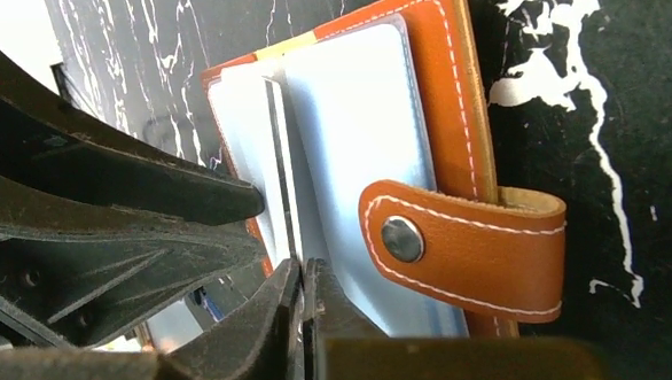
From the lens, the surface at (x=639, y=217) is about 9 cm away.
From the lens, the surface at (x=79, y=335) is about 18 cm away.
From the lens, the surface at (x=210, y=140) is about 26 cm away.
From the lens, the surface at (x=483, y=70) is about 11 cm away.
